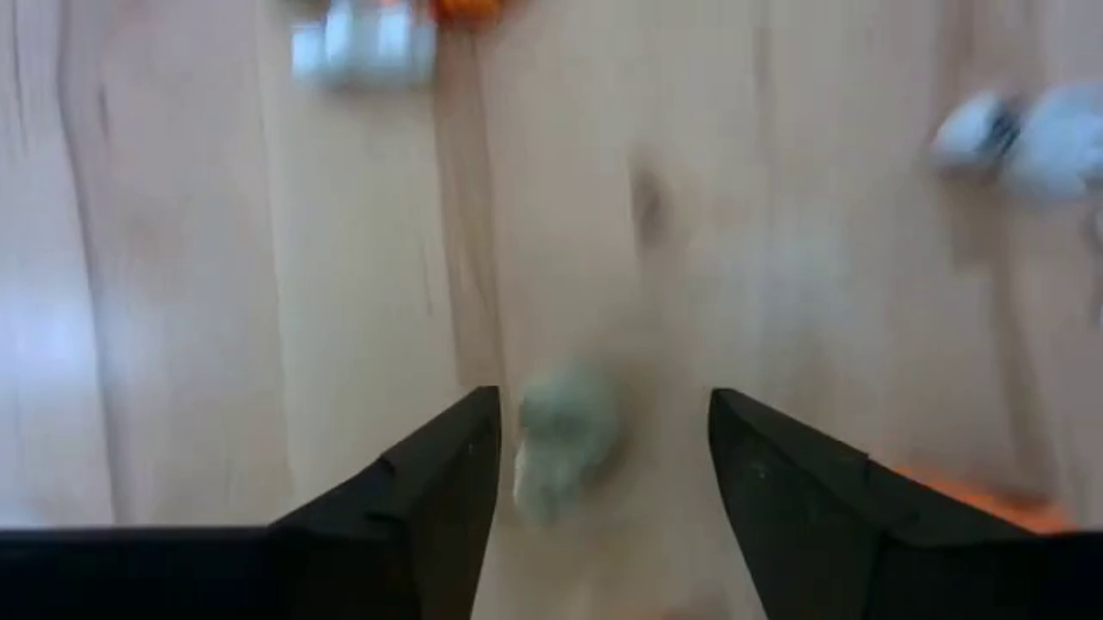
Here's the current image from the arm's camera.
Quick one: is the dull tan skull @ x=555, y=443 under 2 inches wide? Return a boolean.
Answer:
True
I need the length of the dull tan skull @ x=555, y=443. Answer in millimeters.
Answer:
33 millimeters.
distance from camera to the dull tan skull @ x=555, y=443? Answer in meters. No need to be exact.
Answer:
0.13 meters.
